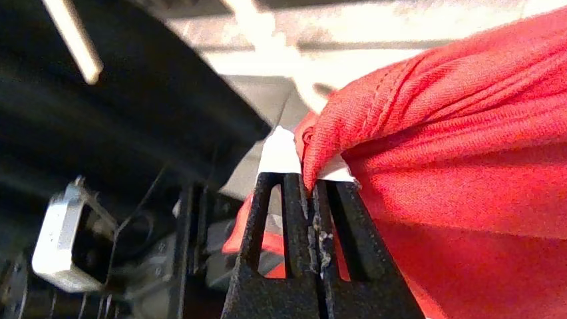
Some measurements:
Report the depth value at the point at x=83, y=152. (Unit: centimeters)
50.7
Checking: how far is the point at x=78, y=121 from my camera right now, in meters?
0.476
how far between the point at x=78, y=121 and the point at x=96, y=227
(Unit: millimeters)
225
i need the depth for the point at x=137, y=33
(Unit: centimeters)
50.0
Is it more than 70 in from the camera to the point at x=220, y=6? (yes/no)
no
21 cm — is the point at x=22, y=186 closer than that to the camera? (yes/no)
no
